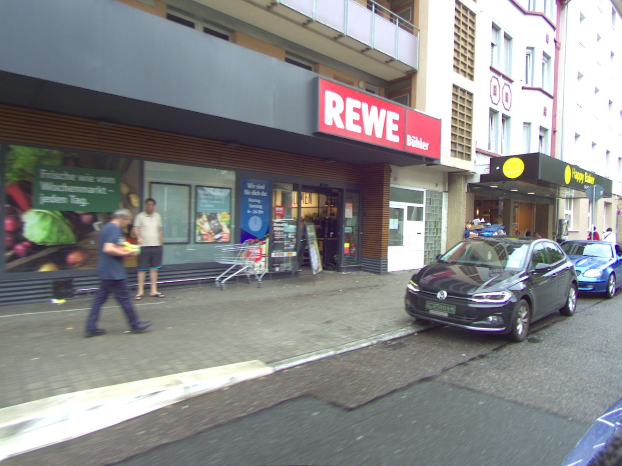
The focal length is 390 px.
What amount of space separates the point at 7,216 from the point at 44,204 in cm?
55

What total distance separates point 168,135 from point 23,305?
3.91 metres

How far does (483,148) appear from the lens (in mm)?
14623

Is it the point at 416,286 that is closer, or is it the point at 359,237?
the point at 416,286

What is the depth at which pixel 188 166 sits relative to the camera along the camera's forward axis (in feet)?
27.1

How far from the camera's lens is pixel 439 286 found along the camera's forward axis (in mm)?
5846

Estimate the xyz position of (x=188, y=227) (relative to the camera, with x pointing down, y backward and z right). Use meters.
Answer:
(-0.12, -8.27, -2.65)

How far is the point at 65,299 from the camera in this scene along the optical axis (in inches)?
266

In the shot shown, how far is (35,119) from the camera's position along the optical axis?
634 cm

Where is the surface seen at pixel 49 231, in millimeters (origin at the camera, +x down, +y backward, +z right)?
(-29, -6599, -4552)

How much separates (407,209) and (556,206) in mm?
12483

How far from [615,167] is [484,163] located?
67.1ft

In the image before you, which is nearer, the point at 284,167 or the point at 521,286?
the point at 521,286

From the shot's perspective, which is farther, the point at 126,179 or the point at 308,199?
the point at 308,199

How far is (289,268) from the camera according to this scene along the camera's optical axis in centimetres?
1018

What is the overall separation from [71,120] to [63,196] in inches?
51.0

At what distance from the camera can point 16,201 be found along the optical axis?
20.4 feet

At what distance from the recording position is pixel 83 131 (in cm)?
683

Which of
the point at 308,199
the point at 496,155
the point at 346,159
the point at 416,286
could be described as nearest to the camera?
the point at 416,286

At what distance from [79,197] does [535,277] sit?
7.76 meters

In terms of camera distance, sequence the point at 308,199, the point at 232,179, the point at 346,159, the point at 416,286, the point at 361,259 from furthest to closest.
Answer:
the point at 308,199 > the point at 361,259 > the point at 346,159 > the point at 232,179 > the point at 416,286

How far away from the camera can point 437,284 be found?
19.2 ft

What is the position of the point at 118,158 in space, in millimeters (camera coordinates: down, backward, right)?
(-1363, -7246, -3677)
